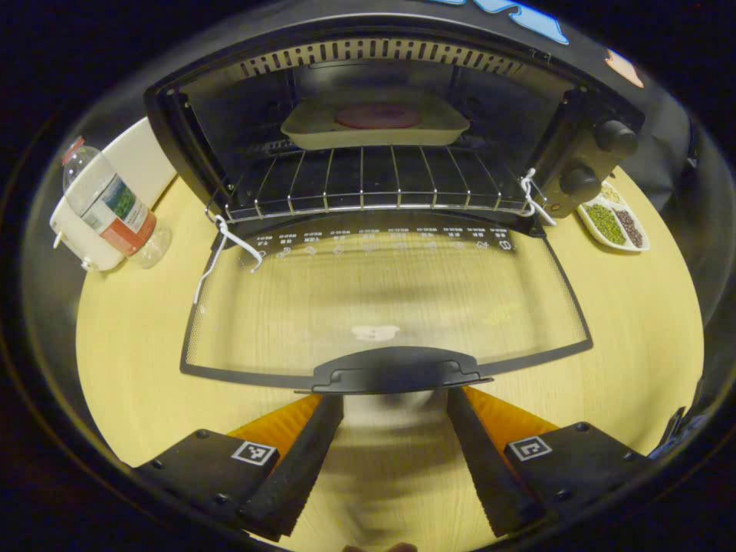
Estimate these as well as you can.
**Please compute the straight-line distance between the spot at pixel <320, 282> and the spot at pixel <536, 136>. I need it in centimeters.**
about 22.0 centimeters

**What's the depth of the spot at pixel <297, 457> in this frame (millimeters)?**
about 66 millimeters

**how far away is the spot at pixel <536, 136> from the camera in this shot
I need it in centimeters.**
about 12.6 centimeters

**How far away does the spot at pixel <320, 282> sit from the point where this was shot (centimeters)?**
about 19.0 centimeters

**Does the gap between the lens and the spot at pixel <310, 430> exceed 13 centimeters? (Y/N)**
N

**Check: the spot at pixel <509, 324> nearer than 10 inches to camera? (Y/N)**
Y

